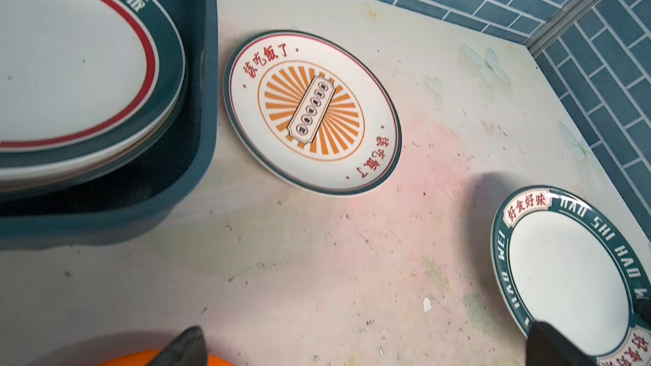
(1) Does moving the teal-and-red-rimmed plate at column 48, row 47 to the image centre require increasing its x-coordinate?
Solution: Yes.
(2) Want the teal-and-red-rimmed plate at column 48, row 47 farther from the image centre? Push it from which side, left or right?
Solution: Right.
